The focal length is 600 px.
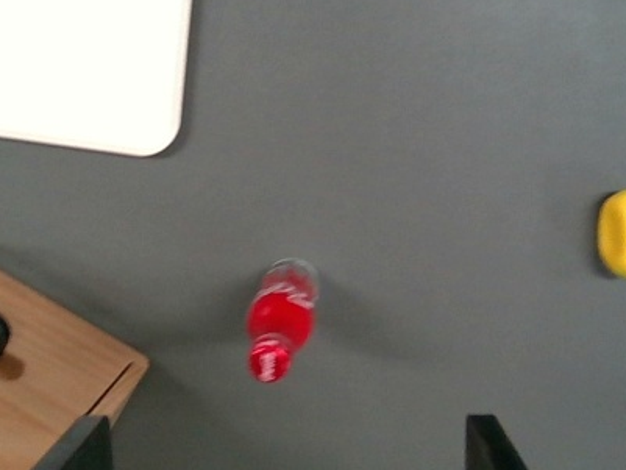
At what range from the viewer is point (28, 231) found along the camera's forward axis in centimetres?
58.1

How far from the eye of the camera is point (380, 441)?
0.621 m

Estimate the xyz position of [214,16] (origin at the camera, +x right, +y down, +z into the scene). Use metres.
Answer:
(-0.088, -0.196, 0.535)

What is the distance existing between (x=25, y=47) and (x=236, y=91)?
0.196m

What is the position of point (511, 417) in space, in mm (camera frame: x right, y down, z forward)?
(202, 186, 612)

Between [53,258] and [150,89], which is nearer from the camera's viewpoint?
[150,89]

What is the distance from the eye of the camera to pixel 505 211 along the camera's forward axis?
56.7cm

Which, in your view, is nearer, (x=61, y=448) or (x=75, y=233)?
(x=61, y=448)

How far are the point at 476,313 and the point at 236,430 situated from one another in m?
0.271

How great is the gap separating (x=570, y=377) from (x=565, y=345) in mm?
34

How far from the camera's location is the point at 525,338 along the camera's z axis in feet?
1.947

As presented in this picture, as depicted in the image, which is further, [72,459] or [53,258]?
[53,258]

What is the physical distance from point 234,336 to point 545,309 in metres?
0.306

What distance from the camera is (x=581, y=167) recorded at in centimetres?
55.7

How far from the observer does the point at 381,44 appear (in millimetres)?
537

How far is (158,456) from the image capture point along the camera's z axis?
2.064 ft

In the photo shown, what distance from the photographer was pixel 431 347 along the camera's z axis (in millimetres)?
598
